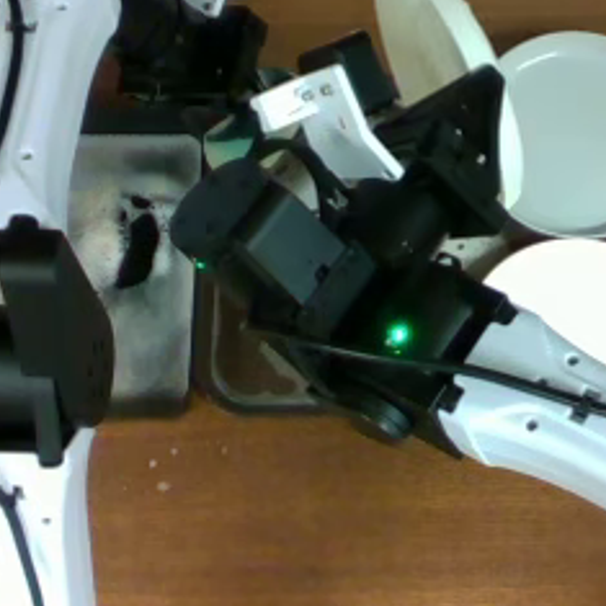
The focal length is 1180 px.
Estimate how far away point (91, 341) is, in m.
0.592
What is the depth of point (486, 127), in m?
0.670
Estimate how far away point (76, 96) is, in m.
0.620
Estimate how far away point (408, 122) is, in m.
0.632
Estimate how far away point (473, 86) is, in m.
0.672
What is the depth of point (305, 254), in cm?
54.8
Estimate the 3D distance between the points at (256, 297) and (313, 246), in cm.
4.1
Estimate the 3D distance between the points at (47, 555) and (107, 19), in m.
0.291
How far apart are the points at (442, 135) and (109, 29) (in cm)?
20.3
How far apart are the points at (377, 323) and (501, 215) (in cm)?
11.0
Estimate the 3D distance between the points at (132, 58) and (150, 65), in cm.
1.3
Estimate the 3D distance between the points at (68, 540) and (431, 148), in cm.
28.8
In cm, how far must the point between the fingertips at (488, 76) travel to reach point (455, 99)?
4.1
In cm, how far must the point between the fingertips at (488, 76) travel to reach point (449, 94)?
4.3
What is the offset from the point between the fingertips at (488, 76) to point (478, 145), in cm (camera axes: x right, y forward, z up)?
-0.7, -1.9, -4.2
